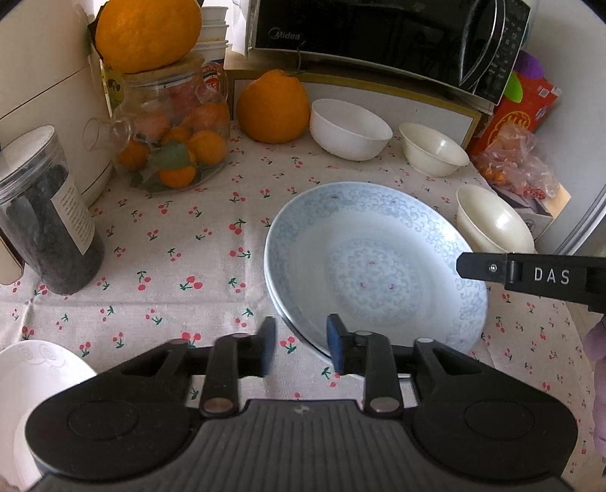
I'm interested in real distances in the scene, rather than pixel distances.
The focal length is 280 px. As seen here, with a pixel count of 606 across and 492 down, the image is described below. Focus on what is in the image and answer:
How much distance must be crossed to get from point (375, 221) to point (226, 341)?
197 mm

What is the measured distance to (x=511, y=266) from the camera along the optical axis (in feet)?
0.36

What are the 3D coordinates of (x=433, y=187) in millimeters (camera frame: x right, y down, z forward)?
(180, -94, 346)

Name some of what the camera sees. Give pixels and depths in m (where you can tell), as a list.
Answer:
- white plate (34, 369)
- blue-patterned plate (375, 265): 0.227 m

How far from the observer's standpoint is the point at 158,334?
0.560 feet

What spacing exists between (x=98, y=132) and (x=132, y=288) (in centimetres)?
13.8

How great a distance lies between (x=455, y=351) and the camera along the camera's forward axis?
0.271ft

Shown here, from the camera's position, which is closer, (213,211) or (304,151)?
(213,211)

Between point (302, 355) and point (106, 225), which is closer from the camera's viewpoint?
point (302, 355)

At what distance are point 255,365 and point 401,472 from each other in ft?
0.22

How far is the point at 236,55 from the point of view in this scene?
1.223ft

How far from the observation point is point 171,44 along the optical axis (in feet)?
0.52

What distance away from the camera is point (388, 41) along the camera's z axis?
292 millimetres

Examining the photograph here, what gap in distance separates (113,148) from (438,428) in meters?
0.28

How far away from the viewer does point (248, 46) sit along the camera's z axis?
0.28 metres

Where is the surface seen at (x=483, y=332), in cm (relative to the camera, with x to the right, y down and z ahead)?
(16.6, 6.8, 21.1)

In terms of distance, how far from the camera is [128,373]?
6.8cm
